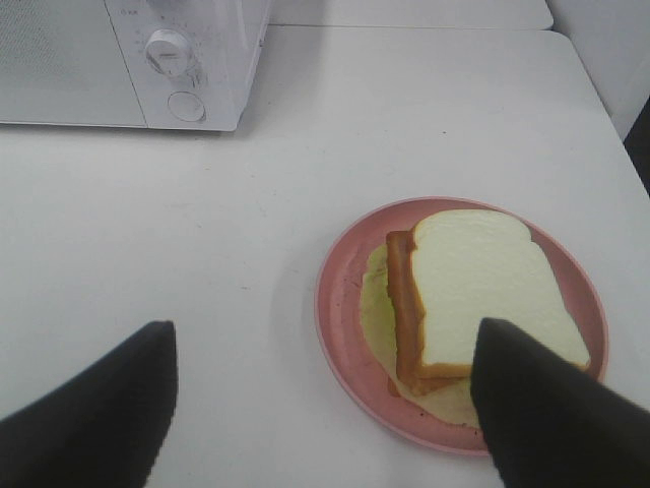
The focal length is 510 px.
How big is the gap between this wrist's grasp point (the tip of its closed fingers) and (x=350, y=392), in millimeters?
226

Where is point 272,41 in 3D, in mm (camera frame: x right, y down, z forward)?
(-68, -238, 664)

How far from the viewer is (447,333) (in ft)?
1.052

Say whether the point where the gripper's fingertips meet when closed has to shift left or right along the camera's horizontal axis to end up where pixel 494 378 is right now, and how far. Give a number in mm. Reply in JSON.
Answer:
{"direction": "right", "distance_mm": 36}

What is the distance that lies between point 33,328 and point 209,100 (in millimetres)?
250

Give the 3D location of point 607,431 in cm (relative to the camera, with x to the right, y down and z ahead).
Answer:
(4.0, 2.9, 7.3)

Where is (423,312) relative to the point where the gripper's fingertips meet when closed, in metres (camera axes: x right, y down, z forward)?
(0.064, 0.027, 0.212)

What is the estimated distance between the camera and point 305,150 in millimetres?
521

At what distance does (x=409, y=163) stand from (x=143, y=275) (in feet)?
0.888

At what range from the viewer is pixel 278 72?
2.022ft

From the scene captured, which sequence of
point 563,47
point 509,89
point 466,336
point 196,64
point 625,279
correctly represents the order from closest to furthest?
1. point 466,336
2. point 625,279
3. point 196,64
4. point 509,89
5. point 563,47

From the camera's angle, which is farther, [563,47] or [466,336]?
[563,47]

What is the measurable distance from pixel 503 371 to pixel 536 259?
28.0cm

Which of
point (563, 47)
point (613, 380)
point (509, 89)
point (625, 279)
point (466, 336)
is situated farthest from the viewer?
point (563, 47)

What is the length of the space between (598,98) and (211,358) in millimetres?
502

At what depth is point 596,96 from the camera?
0.579 m

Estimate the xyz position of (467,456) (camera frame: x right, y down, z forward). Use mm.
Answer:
(90, 147, 324)

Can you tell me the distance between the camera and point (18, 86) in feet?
1.621

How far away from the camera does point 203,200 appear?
1.563ft

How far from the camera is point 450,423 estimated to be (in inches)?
12.85

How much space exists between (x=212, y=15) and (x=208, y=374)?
0.288m

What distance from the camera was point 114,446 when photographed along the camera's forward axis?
8.7cm

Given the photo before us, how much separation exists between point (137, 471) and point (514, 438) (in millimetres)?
73

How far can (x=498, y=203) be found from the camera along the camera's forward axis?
0.469 meters

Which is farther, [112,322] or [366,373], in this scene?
[112,322]

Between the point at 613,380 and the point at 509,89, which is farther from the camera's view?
the point at 509,89

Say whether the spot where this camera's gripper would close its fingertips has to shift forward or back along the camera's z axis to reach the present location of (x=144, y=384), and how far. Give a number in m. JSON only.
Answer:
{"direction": "back", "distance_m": 0.022}
